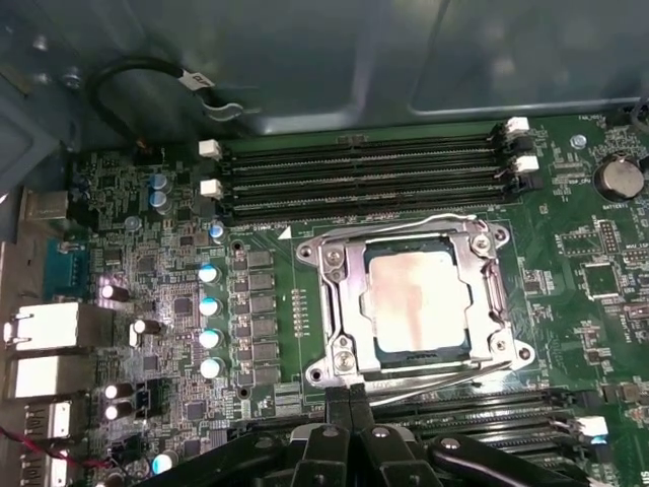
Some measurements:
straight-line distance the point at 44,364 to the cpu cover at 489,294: 18.4 centimetres
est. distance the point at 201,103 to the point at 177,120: 1.7 centimetres
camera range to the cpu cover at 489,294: 18.2 centimetres
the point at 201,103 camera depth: 17.8 centimetres
